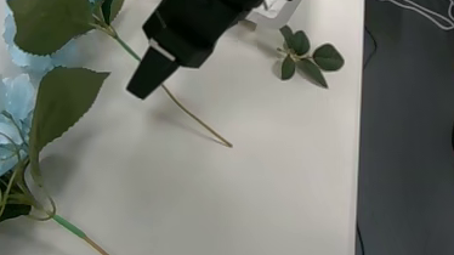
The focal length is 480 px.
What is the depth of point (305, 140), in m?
0.612
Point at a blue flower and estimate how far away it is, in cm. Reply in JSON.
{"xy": [9, 109], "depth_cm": 36.7}
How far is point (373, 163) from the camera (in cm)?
185.1
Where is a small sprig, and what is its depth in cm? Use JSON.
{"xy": [298, 50], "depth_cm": 72.7}
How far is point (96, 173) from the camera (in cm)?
44.0
